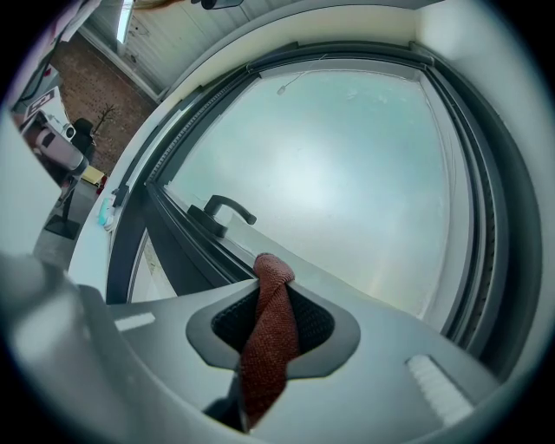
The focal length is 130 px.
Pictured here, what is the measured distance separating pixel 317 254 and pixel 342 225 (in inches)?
2.11

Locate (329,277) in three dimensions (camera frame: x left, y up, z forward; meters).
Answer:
(-0.068, -0.079, 0.158)

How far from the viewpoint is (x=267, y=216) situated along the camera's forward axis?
0.718 feet

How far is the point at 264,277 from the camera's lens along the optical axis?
95 mm

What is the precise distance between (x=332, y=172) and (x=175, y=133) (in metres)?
0.610

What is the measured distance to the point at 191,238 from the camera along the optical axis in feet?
0.558

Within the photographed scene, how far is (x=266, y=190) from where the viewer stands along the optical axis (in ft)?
0.780

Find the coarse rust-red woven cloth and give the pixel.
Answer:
(264, 348)

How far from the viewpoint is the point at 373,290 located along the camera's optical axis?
13.2 centimetres

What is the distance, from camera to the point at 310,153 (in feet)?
0.761

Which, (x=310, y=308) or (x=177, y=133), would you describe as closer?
(x=310, y=308)

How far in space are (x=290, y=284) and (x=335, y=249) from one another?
103 mm

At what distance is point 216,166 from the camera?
334 millimetres

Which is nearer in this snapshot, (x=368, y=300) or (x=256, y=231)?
(x=368, y=300)

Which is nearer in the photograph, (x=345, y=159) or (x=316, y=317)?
(x=316, y=317)

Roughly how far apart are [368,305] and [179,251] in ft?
0.917

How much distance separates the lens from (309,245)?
180 millimetres

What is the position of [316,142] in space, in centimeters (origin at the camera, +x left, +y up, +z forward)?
(-7.9, 15.0, 23.6)
